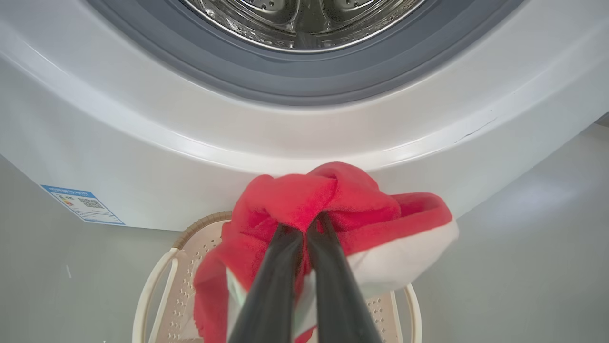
Input: Estimate how far from the lens point [544, 74] is. (in centimeters) Round it.
Output: I'd estimate 18 cm.
Input: Estimate how far from the lens point [469, 206] is. (in centimeters) Round it.
Output: I'd estimate 33 cm.
Input: Estimate how far from the lens point [551, 206] is. (in centimeters) Round it.
Output: I'd estimate 68 cm.
Input: Estimate how far from the lens point [205, 117] is. (in centimeters) Round it.
Output: I'd estimate 23 cm.
Input: Estimate how far from the lens point [538, 76] is. (in centimeters) Round it.
Output: I'd estimate 18 cm.
Input: Estimate how far from the lens point [126, 151] is. (in centimeters) Round it.
Output: I'd estimate 24 cm.
